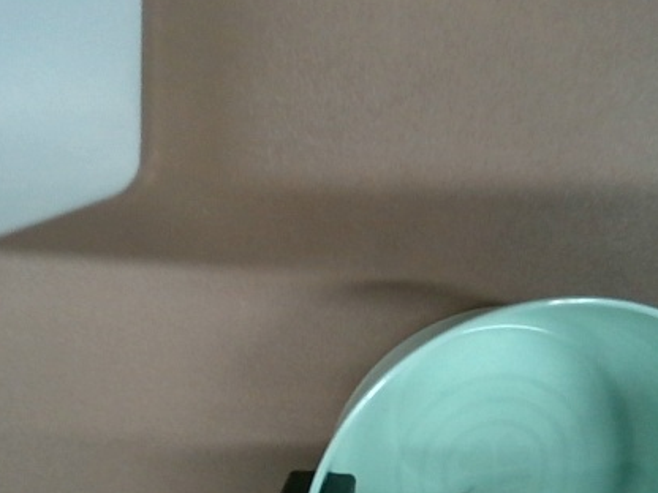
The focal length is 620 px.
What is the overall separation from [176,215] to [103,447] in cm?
7.2

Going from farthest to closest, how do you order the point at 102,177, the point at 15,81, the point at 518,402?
1. the point at 518,402
2. the point at 102,177
3. the point at 15,81

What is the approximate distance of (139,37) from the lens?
0.16 meters

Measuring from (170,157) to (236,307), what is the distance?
0.146 ft

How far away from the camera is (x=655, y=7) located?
161 millimetres

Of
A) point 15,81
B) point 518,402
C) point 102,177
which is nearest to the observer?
point 15,81

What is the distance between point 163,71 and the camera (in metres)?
0.17

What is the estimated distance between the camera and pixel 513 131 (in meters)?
0.17

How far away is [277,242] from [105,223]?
1.87 inches

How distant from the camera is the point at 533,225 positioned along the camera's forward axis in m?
0.17

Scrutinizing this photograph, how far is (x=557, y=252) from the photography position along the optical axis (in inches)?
6.65

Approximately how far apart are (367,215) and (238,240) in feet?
0.12

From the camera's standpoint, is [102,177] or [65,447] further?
[65,447]

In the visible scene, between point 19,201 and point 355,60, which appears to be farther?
point 355,60

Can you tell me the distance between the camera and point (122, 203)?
0.17m

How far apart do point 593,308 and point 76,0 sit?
124mm

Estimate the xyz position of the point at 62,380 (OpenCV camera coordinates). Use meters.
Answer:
(-0.077, 0.039, 0.176)

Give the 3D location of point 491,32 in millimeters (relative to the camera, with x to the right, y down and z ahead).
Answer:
(42, -56, 163)

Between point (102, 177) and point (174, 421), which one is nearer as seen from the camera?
point (102, 177)

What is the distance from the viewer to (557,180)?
0.17m

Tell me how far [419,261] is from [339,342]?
0.03 meters

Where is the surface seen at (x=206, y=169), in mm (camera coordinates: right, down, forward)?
(-33, -20, 169)

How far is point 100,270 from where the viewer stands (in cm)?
17.3
